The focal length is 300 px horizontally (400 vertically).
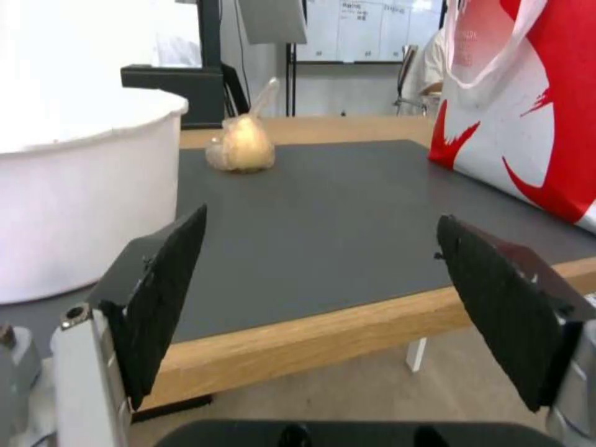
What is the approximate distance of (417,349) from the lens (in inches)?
47.47

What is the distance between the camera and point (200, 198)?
0.37 meters

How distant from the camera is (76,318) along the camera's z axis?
0.248 ft

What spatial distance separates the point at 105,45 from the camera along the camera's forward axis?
0.67 metres

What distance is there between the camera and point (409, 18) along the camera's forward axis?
296.0 centimetres

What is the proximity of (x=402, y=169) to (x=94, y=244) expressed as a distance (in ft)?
1.43

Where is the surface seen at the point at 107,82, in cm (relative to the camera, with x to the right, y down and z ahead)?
(-44.6, -24.9, 69.5)

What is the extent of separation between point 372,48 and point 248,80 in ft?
4.01

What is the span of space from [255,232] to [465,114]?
334 millimetres

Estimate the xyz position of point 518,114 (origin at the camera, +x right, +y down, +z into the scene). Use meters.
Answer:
(0.265, -0.099, 0.358)

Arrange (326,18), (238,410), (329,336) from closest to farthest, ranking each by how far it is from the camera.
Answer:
(329,336)
(238,410)
(326,18)

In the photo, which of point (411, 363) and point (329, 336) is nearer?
point (329, 336)

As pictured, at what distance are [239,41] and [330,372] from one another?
2315 millimetres

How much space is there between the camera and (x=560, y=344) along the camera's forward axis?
0.233ft

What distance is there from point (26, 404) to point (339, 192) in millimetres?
367

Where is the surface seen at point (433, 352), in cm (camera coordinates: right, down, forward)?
(58.3, 41.7, 129.3)

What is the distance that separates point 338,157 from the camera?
0.54 m

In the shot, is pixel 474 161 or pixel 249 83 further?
pixel 249 83

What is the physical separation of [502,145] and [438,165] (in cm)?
14.0

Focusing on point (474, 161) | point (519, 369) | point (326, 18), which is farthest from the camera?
point (326, 18)

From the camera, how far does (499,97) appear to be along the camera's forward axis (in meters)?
0.38

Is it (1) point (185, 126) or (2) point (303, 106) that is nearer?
(1) point (185, 126)

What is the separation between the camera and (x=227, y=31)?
8.580 feet
